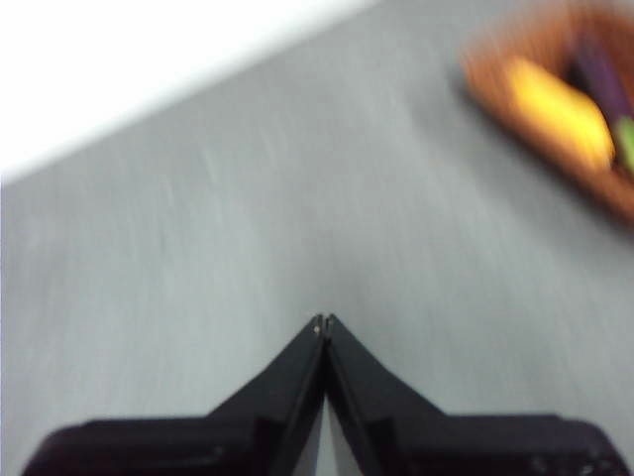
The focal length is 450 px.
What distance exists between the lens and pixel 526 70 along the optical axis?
54.0cm

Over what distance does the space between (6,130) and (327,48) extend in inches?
18.98

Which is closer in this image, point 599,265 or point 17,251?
point 599,265

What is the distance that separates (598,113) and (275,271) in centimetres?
37.5

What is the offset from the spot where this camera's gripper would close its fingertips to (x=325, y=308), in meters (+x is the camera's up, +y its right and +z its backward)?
(-0.045, 0.001, -0.325)

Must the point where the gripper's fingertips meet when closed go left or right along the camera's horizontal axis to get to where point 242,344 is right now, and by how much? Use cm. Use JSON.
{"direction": "left", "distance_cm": 8.3}

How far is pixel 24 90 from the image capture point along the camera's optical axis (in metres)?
0.609

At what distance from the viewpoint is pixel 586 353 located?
380 millimetres

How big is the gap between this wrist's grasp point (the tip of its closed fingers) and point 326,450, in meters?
0.292

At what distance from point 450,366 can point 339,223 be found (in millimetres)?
199

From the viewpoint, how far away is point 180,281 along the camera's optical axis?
521 mm

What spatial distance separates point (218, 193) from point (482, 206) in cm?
32.7

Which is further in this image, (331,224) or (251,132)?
(251,132)

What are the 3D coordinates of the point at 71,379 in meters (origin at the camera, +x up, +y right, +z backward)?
(-0.149, -0.267, -0.478)

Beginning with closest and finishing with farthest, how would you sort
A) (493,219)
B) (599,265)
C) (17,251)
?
(599,265)
(493,219)
(17,251)

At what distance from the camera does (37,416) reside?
1.515 ft

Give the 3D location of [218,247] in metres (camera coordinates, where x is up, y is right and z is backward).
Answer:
(-0.011, -0.127, -0.537)

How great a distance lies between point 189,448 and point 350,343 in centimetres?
6.0

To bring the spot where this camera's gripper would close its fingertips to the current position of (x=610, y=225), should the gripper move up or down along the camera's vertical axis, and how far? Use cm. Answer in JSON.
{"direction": "up", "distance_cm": 3.9}

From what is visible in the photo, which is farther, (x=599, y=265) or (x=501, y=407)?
(x=599, y=265)

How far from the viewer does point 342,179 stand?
55.4 centimetres

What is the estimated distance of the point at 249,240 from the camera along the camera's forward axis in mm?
533

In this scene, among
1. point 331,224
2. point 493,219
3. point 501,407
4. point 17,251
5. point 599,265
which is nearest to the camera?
point 501,407

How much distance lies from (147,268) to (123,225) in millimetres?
90

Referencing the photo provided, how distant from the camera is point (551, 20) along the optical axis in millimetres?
522

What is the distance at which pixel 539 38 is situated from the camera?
527mm

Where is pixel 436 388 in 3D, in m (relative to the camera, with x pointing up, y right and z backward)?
(-0.130, 0.097, -0.391)
